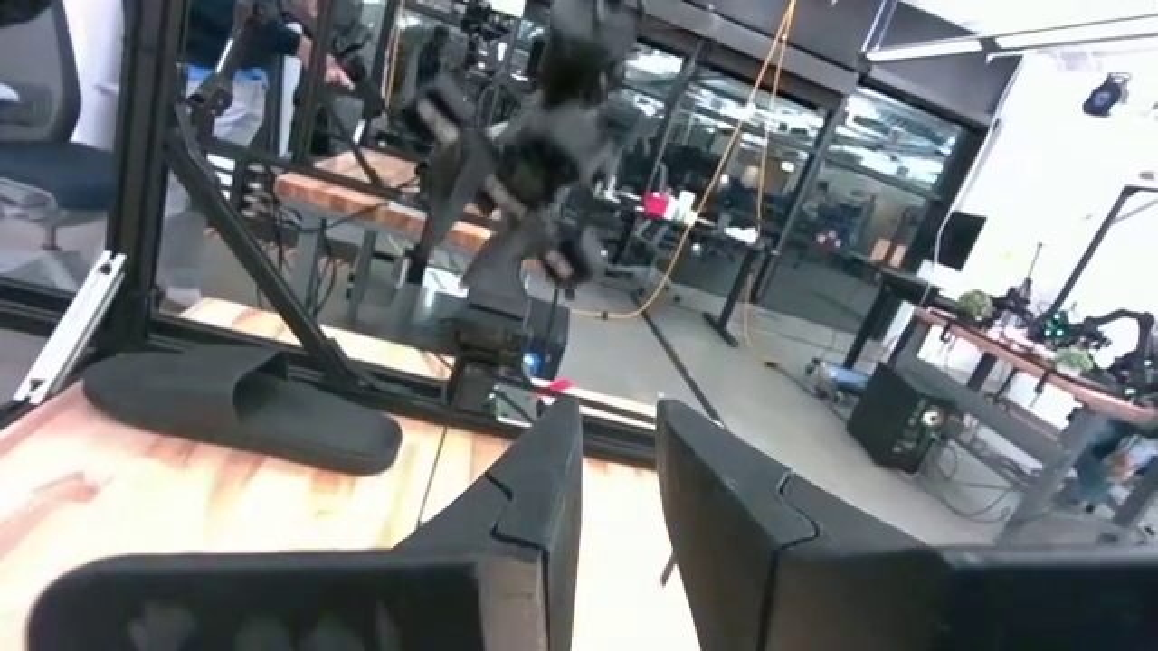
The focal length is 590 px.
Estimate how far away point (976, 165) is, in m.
4.694
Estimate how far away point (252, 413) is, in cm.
53.9
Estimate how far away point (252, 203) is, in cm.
164.9
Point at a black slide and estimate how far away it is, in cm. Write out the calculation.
Position in the image: (210, 395)
Opposite edges: (233, 447), (255, 348)
Size in the image = √((255 − 233)² + (447 − 348)²) = 101 px
Real size ≈ 9.2 cm
Distance from the camera = focal length × real size / size in the image = 590 × 9.2 / 101 = 53.7 cm
